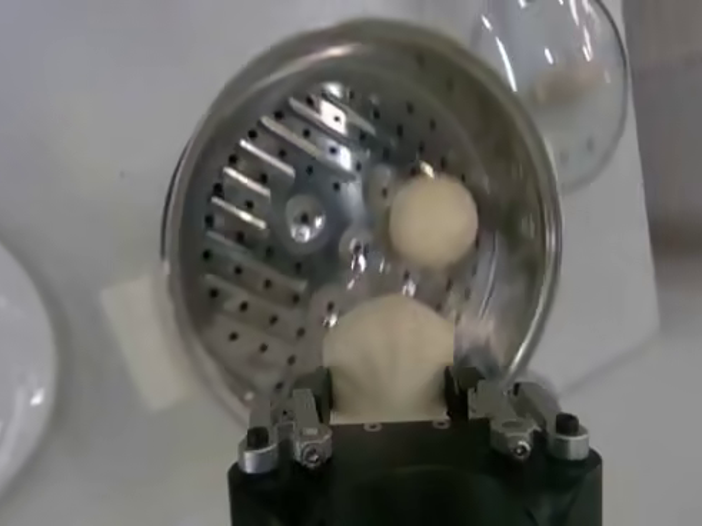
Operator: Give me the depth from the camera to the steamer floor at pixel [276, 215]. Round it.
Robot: 36cm
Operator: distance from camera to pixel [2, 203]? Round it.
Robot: 41cm
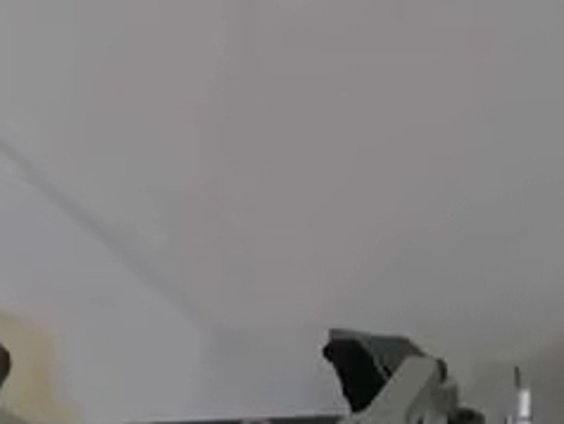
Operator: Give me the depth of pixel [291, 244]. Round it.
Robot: 63cm
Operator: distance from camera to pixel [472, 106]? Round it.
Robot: 57cm
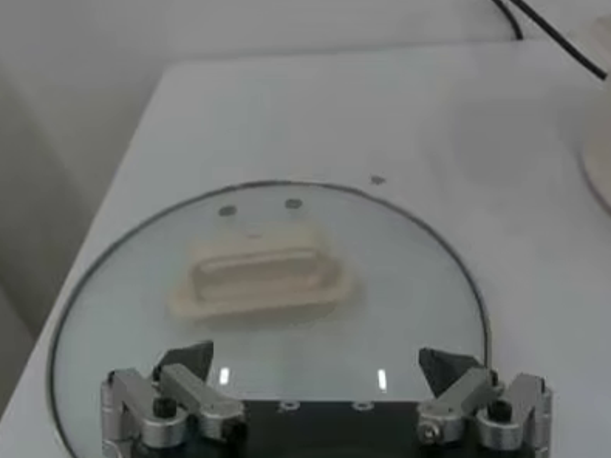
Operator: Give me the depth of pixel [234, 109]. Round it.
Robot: 55cm
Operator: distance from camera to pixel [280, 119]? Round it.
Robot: 53cm
